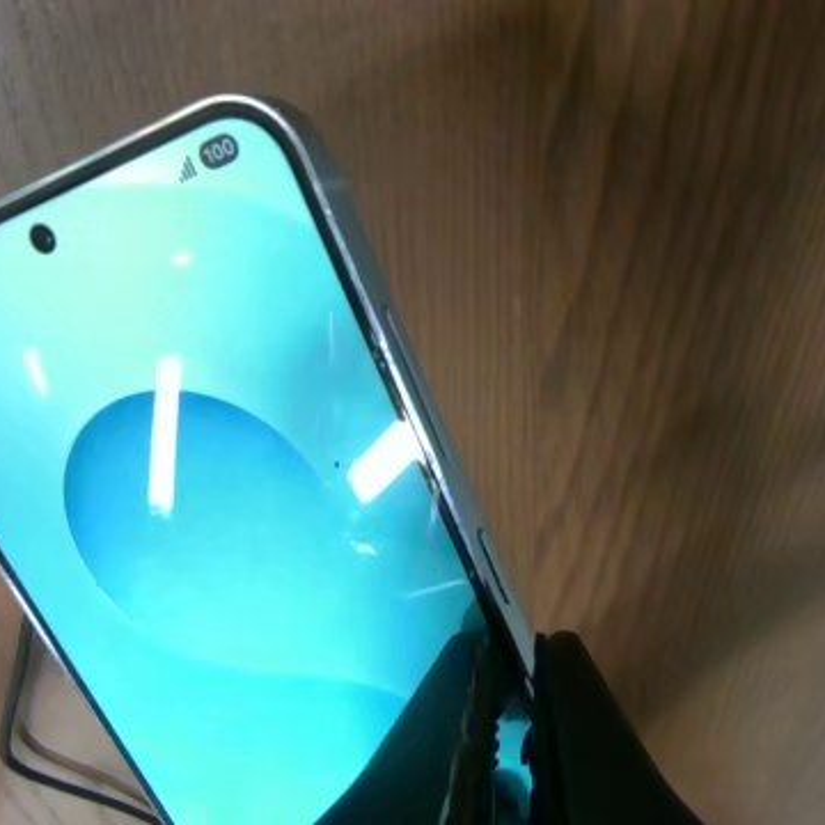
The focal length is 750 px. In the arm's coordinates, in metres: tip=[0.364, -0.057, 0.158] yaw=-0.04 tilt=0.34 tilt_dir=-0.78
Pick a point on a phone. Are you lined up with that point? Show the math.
Phone: pixel (136, 344)
Where the gripper would land: (361, 179)
Gap right in the picture ≈ -0.036 m
Gap up in the picture ≈ 0.039 m (measured parallel to the ground, though from here the point appears below the landing spot)
Picture right, in the arm's axes = (cos(yaw), sin(yaw)) = (cos(-0.04), sin(-0.04)) = (0.999, -0.040)
Picture up, in the arm's axes = (-sin(yaw), cos(yaw)) = (0.040, 0.999)
Move = gap right × picture right + gap up × picture up = -0.036 × (0.999, -0.040) + 0.039 × (0.040, 0.999) = (-0.034, 0.040) m
Goal = tip + move = (0.364, -0.057) + (-0.034, 0.040) = (0.330, -0.017) m
Length of the move = √((-0.034)² + 0.040²) = 0.052 m
Lined up (within 0.02 m)? 0.052 ≥ 0.02, so no
